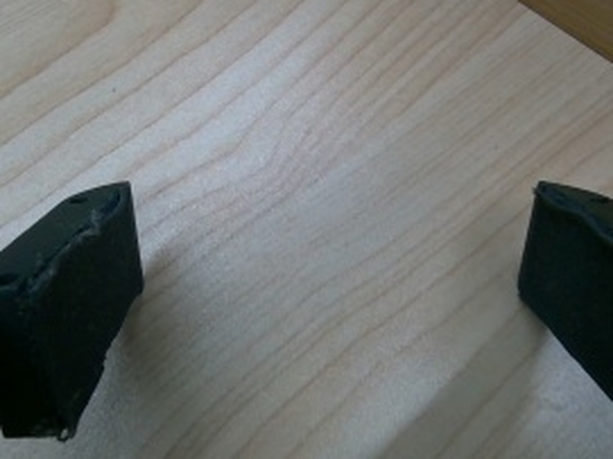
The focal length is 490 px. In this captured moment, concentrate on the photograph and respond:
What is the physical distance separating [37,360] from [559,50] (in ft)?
0.439

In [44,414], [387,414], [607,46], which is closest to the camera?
[44,414]

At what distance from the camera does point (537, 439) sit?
90 mm

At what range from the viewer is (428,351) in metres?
0.095

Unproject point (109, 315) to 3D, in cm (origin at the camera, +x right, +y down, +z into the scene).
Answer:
(-3.2, 1.4, 8.0)

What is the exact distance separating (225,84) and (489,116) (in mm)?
64

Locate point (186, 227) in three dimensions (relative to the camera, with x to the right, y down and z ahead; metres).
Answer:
(-0.026, -0.001, 0.105)

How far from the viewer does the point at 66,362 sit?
0.068m

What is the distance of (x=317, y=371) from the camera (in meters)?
0.094

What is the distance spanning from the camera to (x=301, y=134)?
0.114 m

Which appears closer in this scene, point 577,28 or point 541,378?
point 541,378

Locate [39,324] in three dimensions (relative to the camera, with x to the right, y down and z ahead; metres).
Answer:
(-0.034, 0.012, 0.062)

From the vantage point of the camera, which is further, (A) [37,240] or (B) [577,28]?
(B) [577,28]

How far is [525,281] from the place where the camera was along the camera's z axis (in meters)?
0.097

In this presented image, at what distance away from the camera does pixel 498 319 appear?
98mm

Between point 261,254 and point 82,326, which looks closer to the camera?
point 82,326

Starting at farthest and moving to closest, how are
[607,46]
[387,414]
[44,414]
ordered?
[607,46] > [387,414] > [44,414]

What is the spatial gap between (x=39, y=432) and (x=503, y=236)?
3.60 inches

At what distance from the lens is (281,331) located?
96 millimetres

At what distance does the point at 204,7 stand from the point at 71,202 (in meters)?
0.073

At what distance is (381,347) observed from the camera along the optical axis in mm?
96
